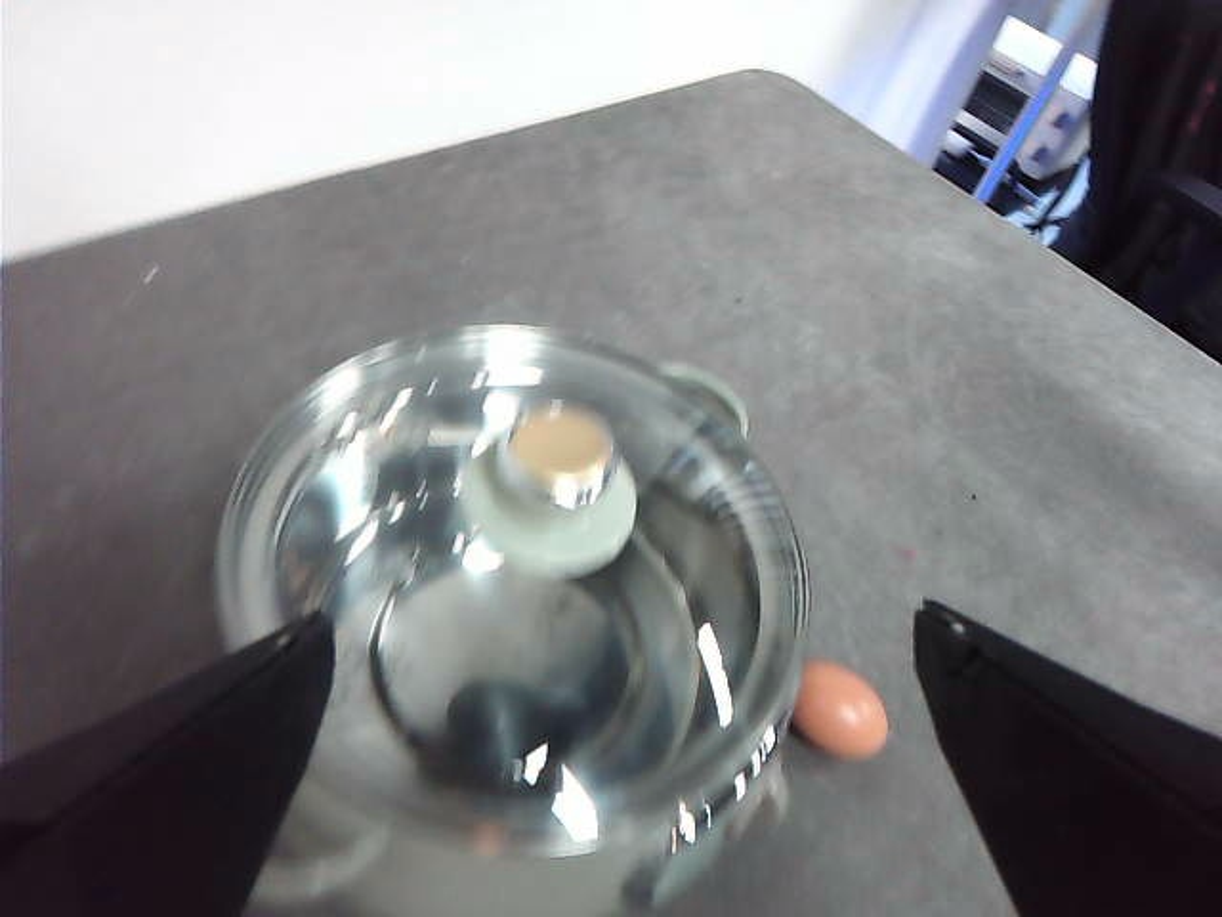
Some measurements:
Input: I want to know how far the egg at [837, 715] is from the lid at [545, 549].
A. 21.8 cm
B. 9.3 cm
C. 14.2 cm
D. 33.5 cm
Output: A.
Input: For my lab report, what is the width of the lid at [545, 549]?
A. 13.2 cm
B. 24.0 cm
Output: B.
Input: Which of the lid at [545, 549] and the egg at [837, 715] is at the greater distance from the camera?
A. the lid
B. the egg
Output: B.
